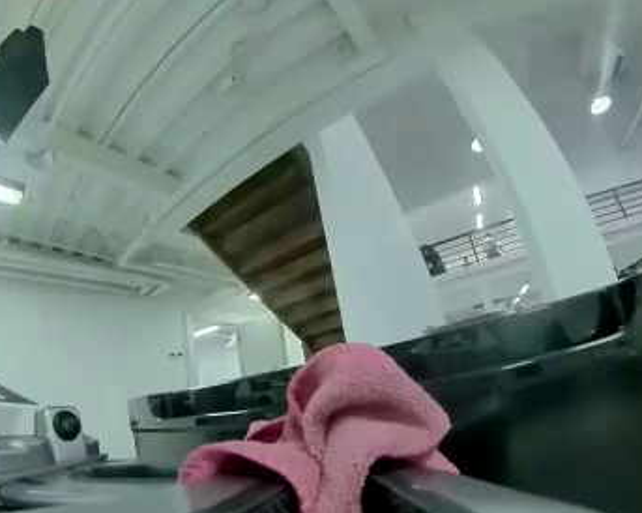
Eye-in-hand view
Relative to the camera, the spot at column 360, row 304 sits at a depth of 1.39 meters.
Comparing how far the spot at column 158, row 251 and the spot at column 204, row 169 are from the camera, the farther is the spot at column 158, row 251.
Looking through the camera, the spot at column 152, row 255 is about 2.82 meters away.
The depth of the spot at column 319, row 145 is 1.80 meters.
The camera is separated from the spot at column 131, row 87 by 1.47 meters.
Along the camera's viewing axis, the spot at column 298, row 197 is 2.39 meters out.
